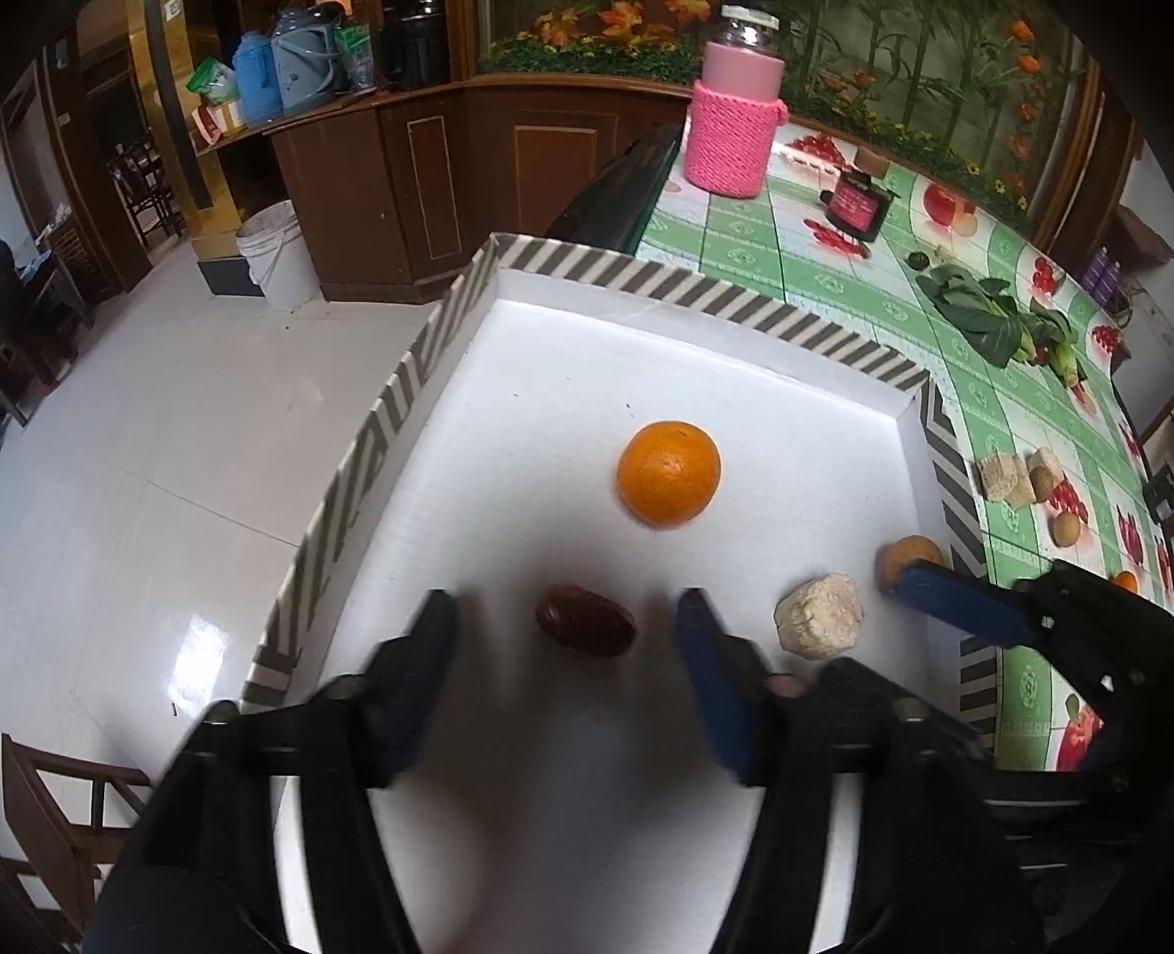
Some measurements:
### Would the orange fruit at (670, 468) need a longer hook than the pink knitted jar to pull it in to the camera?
no

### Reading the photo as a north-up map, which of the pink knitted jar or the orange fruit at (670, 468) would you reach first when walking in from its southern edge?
the orange fruit

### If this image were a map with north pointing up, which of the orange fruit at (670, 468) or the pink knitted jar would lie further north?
the pink knitted jar

